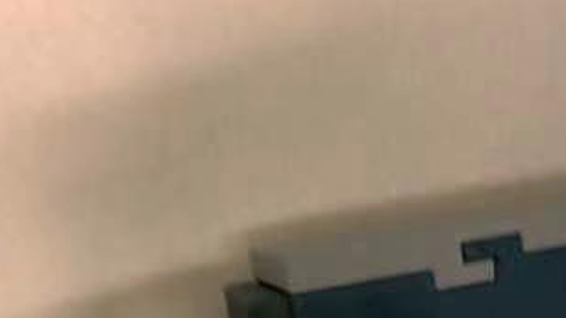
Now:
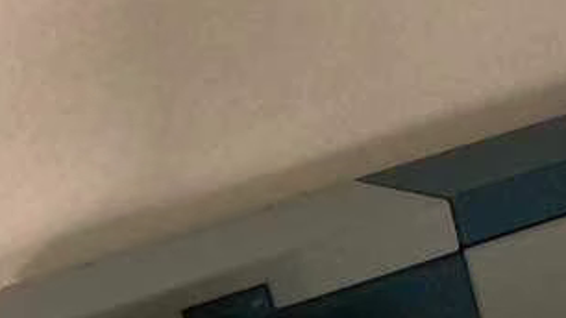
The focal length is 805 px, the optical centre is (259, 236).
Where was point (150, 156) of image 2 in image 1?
[365, 167]
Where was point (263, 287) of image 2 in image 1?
[517, 235]
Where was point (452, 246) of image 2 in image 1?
out of view
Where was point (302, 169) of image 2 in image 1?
[479, 193]
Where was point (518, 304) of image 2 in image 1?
out of view
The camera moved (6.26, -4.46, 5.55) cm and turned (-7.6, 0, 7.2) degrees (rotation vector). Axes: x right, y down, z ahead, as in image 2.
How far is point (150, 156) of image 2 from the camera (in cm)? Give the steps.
Same point in image 1: (365, 167)
Lens distortion: small
Without the rotation = (365, 167) rotated by (7.6, 0, -7.2) degrees = (351, 45)
Shift in x = 351 - 150 = 201 px
Pixels from centre = 351 - 259 = 92 px
Depth = (focal length * move right - pixels from centre * move ahead) / shift = (805 * 6.26 - 92 * 5.55) / 201 = (5039.3 - 510.6) / 201 = 4528.7 / 201 = 22.5 cm
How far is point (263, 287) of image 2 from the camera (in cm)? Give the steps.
Same point in image 1: (517, 235)
Lens distortion: small
Without the rotation = (517, 235) rotated by (7.6, 0, -7.2) degrees = (511, 95)
Shift in x = 511 - 263 = 248 px
Pixels from centre = 511 - 259 = 252 px
Depth = (focal length * move right - pixels from centre * move ahead) / shift = (805 * 6.26 - 252 * 5.55) / 248 = (5039.3 - 1398.6) / 248 = 3640.7 / 248 = 14.7 cm
